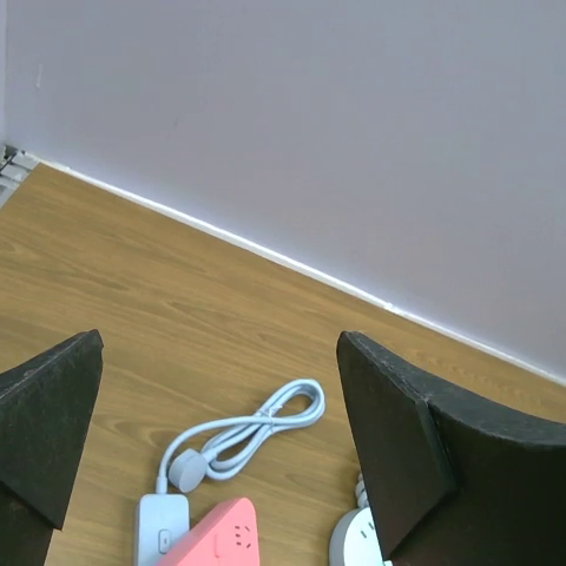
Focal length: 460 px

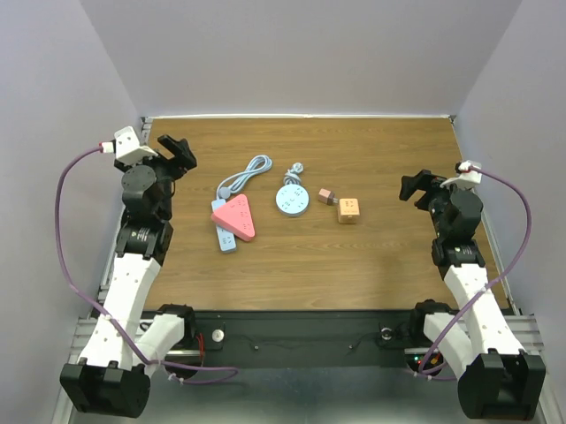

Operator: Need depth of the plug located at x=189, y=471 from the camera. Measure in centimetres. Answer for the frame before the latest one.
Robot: I'd say 41.9 cm.
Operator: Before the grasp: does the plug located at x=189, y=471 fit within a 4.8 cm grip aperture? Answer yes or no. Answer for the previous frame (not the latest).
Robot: yes
